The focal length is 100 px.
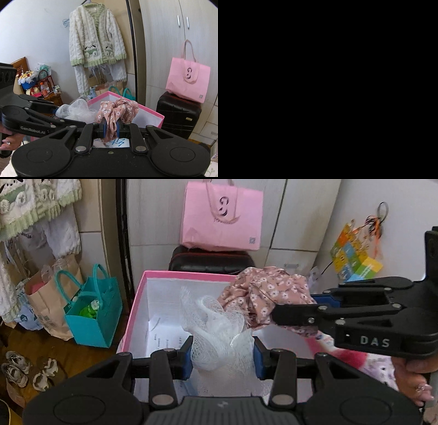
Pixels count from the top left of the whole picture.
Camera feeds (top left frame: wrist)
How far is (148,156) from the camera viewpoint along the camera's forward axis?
0.049 m

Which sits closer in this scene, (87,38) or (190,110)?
(190,110)

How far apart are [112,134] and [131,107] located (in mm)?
49

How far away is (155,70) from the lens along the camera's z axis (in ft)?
2.653

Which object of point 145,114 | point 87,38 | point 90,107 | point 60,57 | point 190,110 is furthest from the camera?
point 60,57

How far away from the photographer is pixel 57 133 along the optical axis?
0.240ft

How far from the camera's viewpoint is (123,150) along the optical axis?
0.056m

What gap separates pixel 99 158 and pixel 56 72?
4.842 feet

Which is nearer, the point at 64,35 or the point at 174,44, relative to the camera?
the point at 174,44

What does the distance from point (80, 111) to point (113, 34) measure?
37.06 inches

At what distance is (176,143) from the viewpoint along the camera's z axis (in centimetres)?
5.5

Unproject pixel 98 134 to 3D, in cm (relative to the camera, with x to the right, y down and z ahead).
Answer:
(-1.2, 3.7, 9.4)

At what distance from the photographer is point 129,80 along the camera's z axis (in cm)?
121.6

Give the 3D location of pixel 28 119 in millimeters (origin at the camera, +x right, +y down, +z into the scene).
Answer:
(-101, 28, 93)

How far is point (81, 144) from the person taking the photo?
0.061 meters

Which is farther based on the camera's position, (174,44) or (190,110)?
(174,44)

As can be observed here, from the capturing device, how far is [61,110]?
185 millimetres

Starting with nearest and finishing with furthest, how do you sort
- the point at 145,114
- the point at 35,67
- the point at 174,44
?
1. the point at 145,114
2. the point at 174,44
3. the point at 35,67

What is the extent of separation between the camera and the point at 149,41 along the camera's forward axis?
72.0cm

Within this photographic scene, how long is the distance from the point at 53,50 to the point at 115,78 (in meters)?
0.936

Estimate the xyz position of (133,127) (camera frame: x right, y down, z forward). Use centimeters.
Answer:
(2.2, 2.9, 8.9)

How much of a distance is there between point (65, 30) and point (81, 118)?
4.755 ft

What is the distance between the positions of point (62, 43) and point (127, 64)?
0.940m
